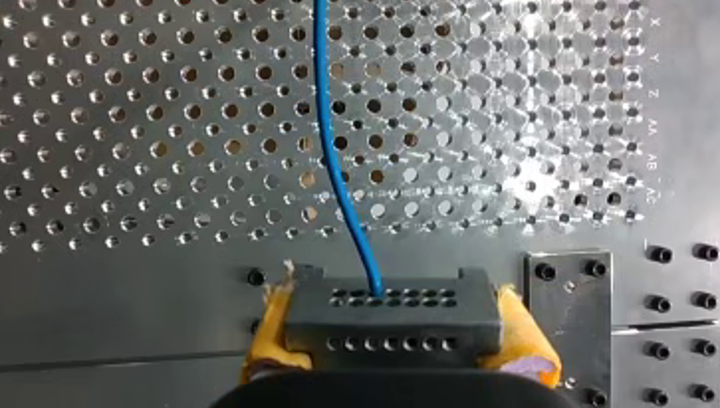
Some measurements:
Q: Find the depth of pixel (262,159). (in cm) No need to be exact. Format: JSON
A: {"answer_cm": 34}
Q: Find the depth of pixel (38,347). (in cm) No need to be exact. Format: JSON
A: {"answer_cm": 35}
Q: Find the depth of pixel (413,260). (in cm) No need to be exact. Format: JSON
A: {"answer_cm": 35}
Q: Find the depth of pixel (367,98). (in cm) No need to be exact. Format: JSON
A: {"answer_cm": 34}
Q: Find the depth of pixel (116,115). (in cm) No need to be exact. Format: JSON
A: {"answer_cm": 34}
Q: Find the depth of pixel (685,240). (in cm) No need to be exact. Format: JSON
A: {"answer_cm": 35}
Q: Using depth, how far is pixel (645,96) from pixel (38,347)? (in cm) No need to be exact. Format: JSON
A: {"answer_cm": 38}
